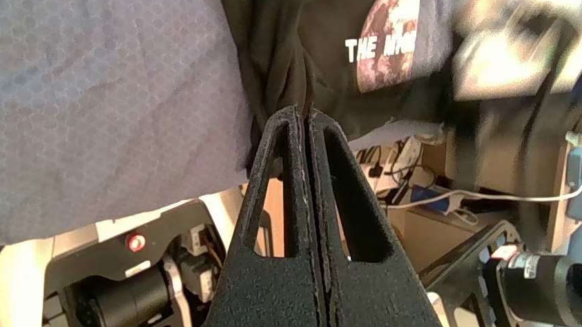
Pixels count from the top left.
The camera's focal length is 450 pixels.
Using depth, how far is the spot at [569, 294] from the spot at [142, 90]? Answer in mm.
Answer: About 503 mm.
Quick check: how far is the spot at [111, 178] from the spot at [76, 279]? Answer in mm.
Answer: About 408 mm.
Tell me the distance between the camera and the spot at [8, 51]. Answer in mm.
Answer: About 215 mm.
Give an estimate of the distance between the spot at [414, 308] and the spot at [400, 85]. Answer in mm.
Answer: About 384 mm.
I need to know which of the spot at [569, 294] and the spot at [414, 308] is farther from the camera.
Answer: The spot at [569, 294].
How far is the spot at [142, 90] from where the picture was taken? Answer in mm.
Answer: About 269 mm.
